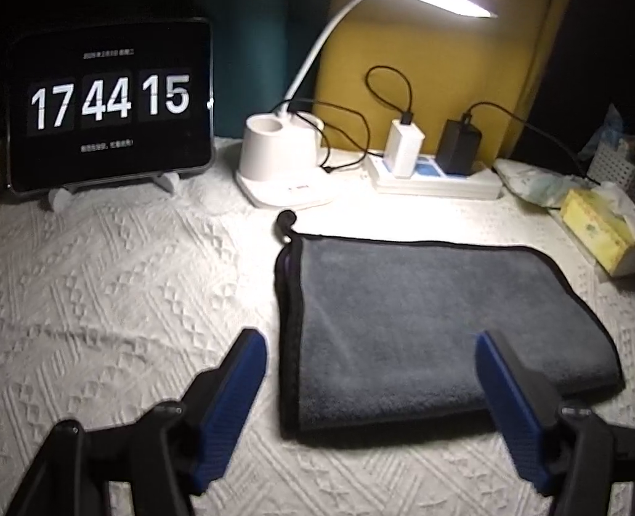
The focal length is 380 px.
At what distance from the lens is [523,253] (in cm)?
38.6

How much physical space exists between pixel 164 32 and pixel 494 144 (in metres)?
0.478

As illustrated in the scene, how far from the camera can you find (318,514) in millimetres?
182

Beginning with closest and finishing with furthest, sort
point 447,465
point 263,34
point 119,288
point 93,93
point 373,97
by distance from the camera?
point 447,465 → point 119,288 → point 93,93 → point 263,34 → point 373,97

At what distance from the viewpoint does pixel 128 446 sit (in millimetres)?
72

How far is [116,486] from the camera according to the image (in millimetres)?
170

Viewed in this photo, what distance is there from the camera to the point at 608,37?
0.394 metres

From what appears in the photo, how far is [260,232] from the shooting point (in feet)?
1.192

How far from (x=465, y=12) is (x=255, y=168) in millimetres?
270

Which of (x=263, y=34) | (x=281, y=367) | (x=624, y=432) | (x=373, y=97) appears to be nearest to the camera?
(x=624, y=432)

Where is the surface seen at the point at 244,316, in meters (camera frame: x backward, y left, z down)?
(-0.285, 0.056, 0.045)

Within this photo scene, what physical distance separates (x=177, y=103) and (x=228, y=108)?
0.278ft

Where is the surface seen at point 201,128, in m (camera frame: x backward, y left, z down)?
(-0.400, 0.135, -0.145)

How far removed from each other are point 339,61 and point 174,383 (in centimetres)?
39.7

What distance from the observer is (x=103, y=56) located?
1.074 feet

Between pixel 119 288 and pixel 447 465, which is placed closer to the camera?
pixel 447 465

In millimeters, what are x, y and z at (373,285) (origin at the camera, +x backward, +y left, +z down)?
(-322, -48, 23)

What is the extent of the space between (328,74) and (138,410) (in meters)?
0.418

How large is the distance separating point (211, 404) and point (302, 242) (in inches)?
10.51

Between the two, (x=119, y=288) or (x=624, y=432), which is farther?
(x=119, y=288)

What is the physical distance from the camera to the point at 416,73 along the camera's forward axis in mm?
424

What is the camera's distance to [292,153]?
0.406m
